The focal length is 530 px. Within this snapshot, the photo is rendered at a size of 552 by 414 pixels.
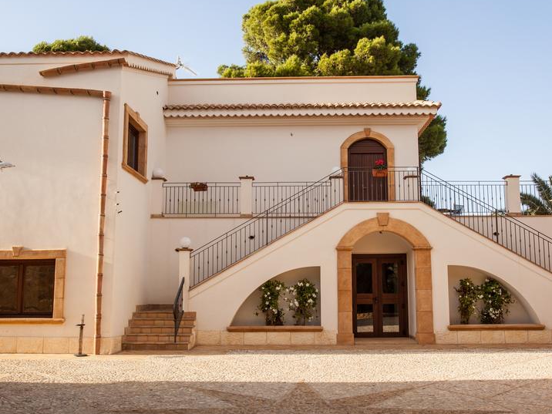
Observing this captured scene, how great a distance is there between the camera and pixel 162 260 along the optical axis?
1366 cm

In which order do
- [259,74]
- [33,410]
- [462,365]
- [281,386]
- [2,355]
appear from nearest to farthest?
[33,410] → [281,386] → [462,365] → [2,355] → [259,74]

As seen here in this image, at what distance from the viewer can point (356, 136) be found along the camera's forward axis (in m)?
15.1

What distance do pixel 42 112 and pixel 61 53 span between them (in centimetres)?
244

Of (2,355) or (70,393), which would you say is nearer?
(70,393)

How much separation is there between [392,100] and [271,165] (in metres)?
4.30

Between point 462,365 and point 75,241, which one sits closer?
point 462,365

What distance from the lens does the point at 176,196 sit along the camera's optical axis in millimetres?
14866

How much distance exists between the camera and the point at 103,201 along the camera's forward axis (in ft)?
36.0

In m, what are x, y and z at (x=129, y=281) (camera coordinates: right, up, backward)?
(-3.24, -1.66, -11.98)

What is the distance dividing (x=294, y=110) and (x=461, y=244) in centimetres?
582

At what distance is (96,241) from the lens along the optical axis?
36.0ft

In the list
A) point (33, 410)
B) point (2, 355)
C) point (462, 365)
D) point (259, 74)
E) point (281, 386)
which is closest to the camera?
point (33, 410)

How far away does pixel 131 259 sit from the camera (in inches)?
478

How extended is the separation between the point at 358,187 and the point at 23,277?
8.75 m

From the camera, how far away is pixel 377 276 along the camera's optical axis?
533 inches

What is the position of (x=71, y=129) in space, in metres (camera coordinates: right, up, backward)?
(-4.28, 1.63, -11.40)

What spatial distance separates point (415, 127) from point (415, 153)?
78 centimetres

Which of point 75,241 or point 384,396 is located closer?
point 384,396

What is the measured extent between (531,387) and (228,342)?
22.6ft

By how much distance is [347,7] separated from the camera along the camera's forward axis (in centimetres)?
2383

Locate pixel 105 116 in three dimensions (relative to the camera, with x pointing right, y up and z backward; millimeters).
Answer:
(-3554, 1896, -11317)

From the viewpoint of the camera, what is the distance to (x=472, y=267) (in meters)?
12.3
